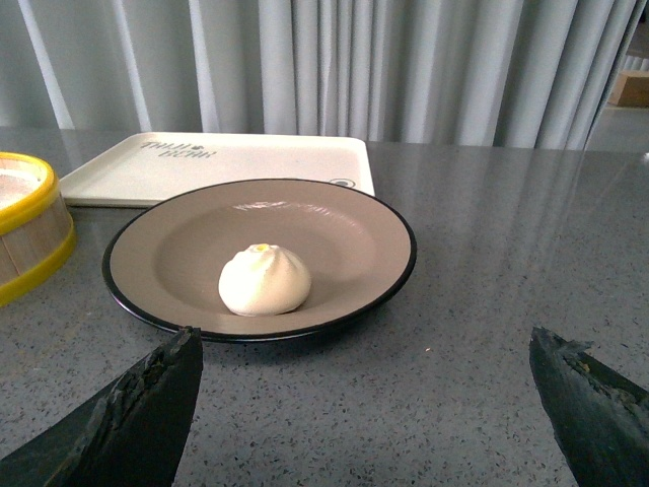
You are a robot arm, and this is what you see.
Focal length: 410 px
Measured from the fingertips, the yellow-rimmed wooden steamer basket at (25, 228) is 32.5 cm away.
The beige plate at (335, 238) lies roughly 25.6 cm from the fingertips.
Moving straight along its axis, the tool tip reaches the level of the white bun after 12.0 cm.
The TCP must translate sideways to align with the white bun, by 4.3 cm to the left.
